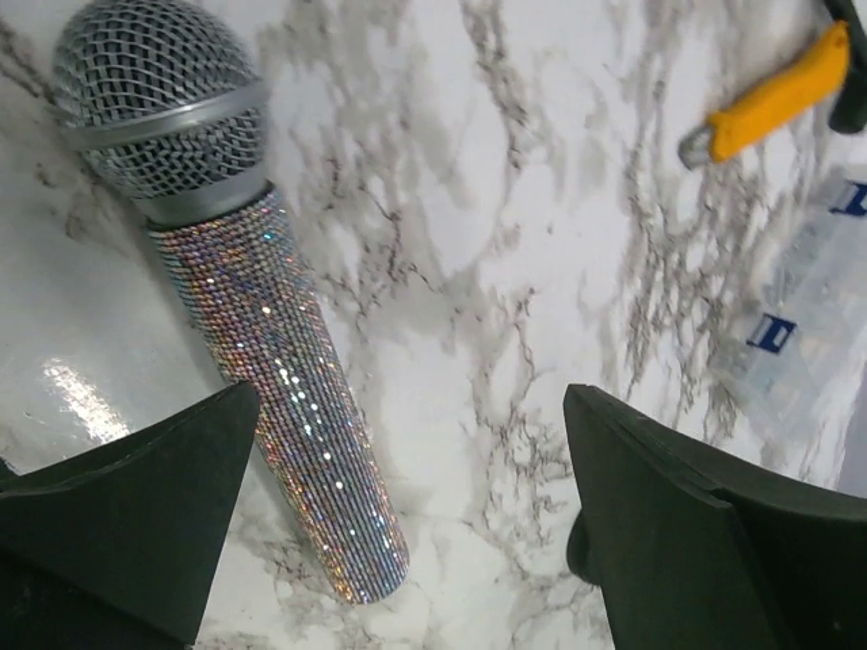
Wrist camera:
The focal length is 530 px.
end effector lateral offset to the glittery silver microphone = Left by 6 cm.
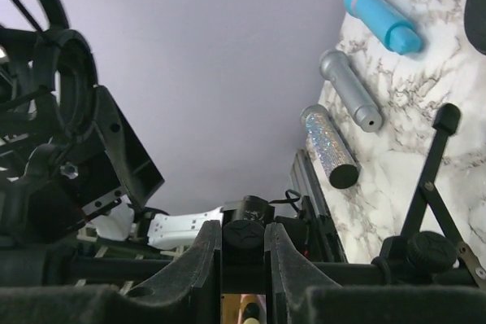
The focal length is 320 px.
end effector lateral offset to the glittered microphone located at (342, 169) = Right by 11 cm.
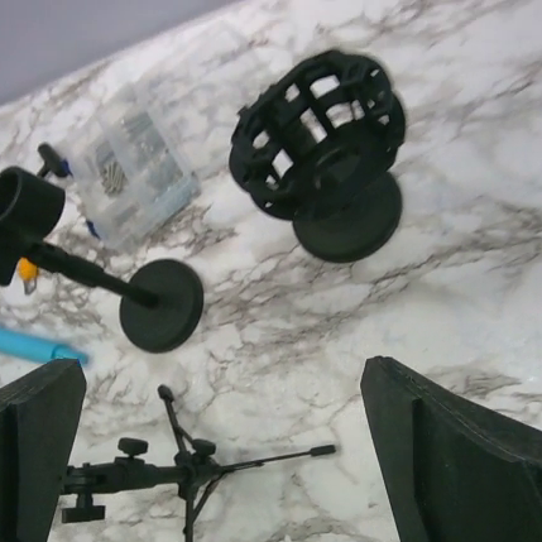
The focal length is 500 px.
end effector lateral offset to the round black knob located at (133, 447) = Left by 7 cm.
